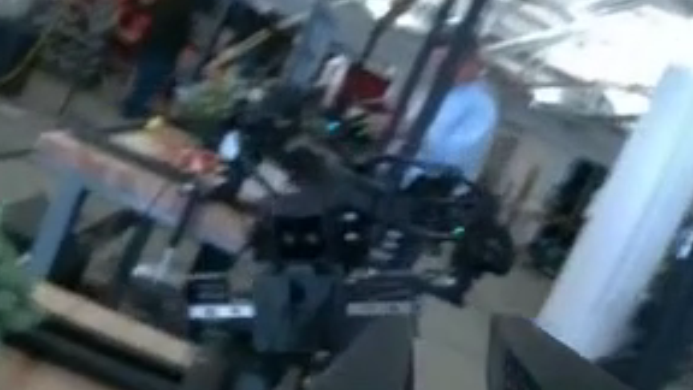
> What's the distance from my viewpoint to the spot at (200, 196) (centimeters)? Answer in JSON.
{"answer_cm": 182.3}
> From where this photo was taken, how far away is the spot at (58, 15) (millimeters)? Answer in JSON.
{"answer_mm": 5107}
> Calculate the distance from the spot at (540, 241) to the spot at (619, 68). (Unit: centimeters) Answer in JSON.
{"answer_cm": 121.7}
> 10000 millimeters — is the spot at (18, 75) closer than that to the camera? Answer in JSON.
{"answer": true}
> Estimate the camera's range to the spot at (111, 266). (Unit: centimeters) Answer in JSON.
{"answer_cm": 207.8}
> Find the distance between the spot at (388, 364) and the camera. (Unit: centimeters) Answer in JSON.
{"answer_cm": 8.7}
